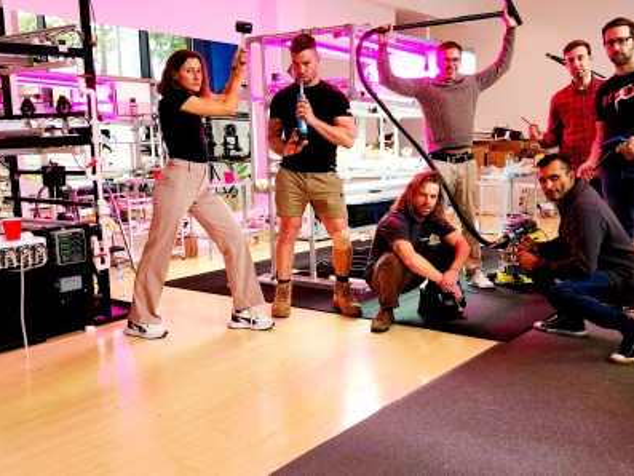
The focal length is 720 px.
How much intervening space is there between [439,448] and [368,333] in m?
1.62

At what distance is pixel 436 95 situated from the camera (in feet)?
15.7

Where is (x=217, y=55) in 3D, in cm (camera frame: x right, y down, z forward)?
(-150, -277, 1103)

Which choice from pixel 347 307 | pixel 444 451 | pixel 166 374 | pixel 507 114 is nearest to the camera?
pixel 444 451

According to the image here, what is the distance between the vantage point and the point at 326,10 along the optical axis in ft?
33.0

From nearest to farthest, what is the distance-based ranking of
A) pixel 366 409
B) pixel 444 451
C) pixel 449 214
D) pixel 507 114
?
pixel 444 451 → pixel 366 409 → pixel 449 214 → pixel 507 114

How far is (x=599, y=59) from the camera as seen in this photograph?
10.7 metres

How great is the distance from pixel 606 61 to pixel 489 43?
6.88ft

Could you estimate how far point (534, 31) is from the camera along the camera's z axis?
37.5 feet

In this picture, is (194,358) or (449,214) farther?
(449,214)

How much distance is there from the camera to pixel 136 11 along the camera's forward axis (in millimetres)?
8051

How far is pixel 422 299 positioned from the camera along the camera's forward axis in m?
4.41

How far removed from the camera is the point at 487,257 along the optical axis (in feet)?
21.6

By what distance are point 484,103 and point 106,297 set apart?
8876mm

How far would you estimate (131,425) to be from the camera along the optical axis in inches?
113

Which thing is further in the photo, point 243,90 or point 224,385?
point 243,90

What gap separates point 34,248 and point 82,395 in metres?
1.06

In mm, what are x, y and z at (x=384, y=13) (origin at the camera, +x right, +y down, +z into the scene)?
(1052, -3508, 11243)

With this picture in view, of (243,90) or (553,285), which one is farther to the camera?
(243,90)

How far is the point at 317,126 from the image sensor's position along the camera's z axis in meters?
4.20

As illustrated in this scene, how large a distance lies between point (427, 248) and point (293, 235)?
0.85 metres

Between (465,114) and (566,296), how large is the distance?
1.71 meters

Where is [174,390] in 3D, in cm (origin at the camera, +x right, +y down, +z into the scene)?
(-63, 68, 327)
